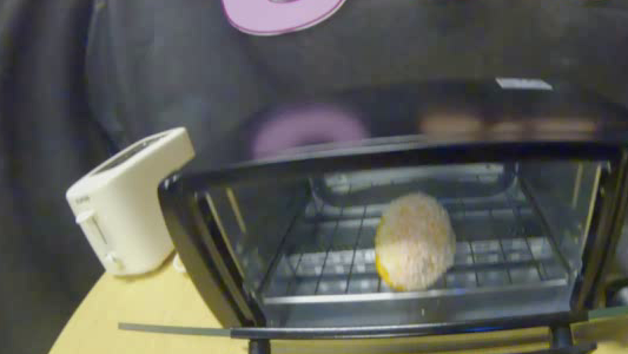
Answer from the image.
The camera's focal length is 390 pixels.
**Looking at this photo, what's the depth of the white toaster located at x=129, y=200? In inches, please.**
Its depth is about 19in.

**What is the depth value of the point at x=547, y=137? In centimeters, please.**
About 18cm from the camera.

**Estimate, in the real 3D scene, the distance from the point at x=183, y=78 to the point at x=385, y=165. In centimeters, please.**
75cm

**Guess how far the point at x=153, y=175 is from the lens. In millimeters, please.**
Somewhere near 544mm.

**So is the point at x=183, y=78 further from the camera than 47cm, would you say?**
yep

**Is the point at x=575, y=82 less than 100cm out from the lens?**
yep

